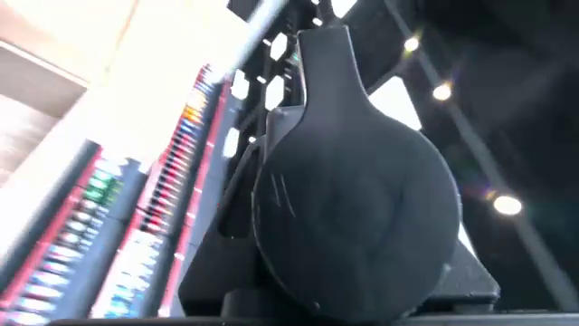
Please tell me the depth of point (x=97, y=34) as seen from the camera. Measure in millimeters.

636

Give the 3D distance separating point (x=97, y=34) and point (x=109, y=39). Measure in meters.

0.027

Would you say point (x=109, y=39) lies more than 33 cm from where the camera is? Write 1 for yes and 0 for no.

1

